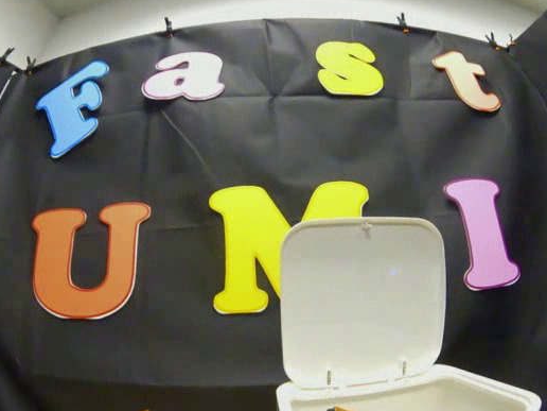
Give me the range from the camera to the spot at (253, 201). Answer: 70.1 cm.
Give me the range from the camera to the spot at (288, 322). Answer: 30.6 cm.
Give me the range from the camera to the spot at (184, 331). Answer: 59.2 cm.
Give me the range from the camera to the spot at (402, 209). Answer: 69.5 cm.
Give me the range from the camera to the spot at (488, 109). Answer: 79.3 cm.
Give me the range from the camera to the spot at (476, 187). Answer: 69.9 cm.
